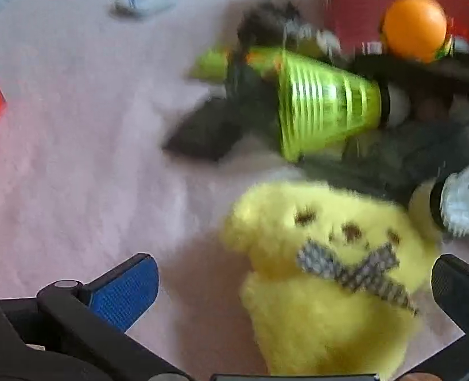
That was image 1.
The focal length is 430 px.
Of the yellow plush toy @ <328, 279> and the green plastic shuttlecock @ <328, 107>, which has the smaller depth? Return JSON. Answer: {"answer": "yellow plush toy"}
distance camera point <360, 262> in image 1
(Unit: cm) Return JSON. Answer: {"answer_cm": 14}
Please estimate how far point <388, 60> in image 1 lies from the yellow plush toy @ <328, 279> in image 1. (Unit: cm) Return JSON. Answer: {"answer_cm": 16}
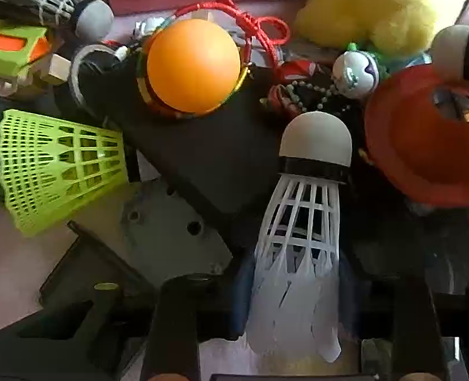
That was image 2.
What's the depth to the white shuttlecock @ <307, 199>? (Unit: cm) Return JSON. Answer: {"answer_cm": 14}
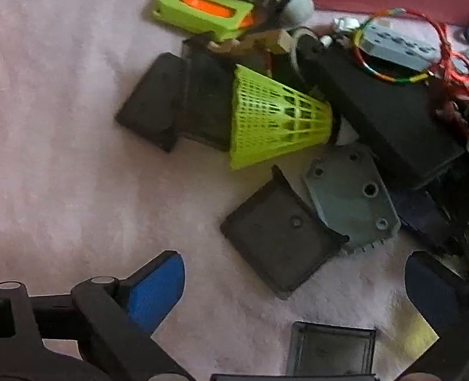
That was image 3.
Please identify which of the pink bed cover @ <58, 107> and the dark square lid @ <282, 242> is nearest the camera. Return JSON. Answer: {"answer": "dark square lid"}
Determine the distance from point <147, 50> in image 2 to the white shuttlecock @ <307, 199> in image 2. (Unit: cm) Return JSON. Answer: {"answer_cm": 9}
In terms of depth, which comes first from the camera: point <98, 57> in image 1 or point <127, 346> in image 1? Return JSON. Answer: {"answer": "point <127, 346> in image 1"}
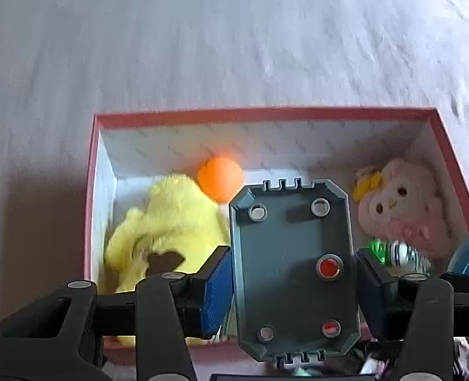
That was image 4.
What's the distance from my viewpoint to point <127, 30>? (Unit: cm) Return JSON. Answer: {"answer_cm": 48}
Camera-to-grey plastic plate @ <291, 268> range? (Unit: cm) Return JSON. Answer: {"answer_cm": 15}
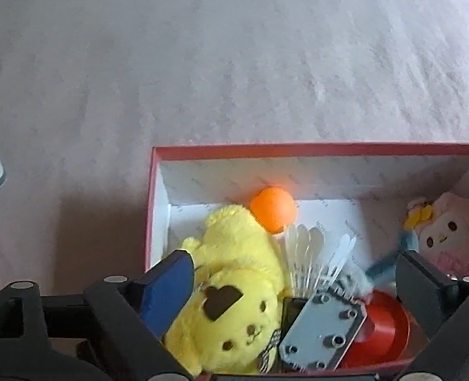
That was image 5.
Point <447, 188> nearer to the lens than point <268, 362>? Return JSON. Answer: {"answer": false}
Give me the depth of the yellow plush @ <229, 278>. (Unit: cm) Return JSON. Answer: {"answer_cm": 28}
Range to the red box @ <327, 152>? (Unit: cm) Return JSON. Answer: {"answer_cm": 33}
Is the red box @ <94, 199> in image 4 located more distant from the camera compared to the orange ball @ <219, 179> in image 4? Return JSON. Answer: {"answer": false}
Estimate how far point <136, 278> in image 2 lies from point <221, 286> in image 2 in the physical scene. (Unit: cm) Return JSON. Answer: {"answer_cm": 11}
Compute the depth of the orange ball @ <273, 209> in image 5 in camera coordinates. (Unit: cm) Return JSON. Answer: {"answer_cm": 36}
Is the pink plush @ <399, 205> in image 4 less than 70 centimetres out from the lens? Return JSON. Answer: {"answer": true}
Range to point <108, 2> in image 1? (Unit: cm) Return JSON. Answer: {"answer_cm": 58}
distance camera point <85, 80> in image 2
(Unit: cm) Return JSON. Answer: {"answer_cm": 20}
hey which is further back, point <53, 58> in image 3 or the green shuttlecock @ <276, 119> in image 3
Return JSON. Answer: {"answer": "point <53, 58> in image 3"}
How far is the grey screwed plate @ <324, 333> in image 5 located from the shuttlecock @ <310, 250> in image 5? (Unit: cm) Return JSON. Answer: {"answer_cm": 6}
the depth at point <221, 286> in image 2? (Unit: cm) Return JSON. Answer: {"answer_cm": 10}
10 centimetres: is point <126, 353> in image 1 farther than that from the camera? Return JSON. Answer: {"answer": false}
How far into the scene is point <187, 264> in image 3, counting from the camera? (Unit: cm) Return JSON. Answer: {"answer_cm": 27}
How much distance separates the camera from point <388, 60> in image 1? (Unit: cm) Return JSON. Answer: {"answer_cm": 24}
